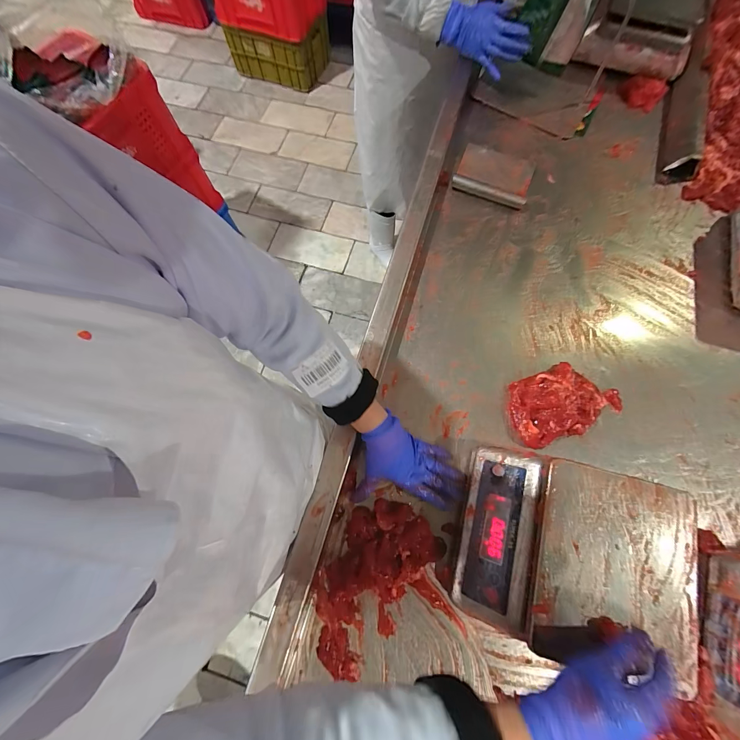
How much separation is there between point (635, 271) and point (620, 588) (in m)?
0.554

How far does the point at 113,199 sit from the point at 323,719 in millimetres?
376

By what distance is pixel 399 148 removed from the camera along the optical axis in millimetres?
1021

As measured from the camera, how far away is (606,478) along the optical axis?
42.1 cm

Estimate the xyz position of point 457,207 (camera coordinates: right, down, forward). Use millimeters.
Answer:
(176, -328, 664)

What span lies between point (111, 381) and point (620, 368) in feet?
2.333

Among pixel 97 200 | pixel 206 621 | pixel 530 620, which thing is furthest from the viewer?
pixel 530 620

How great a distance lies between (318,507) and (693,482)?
0.597 metres

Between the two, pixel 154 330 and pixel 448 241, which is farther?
pixel 448 241

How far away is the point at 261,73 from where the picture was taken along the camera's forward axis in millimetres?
2051

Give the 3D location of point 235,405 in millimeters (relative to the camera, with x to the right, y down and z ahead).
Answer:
(-93, 24, 226)

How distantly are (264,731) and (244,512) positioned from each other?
0.149 m

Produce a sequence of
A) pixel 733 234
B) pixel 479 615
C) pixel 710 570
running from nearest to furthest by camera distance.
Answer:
pixel 479 615, pixel 710 570, pixel 733 234

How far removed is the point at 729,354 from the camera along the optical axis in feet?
1.909

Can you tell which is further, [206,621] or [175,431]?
[206,621]

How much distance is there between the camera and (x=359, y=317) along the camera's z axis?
4.820ft

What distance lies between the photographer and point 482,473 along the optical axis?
1.603ft

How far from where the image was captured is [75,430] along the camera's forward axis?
13.2cm

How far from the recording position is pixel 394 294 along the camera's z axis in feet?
1.874

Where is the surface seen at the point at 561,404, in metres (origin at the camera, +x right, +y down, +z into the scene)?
(0.303, 0.055, 0.519)

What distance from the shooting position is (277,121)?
195.5 cm

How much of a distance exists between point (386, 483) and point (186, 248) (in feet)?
1.387

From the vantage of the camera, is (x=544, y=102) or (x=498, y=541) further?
(x=544, y=102)
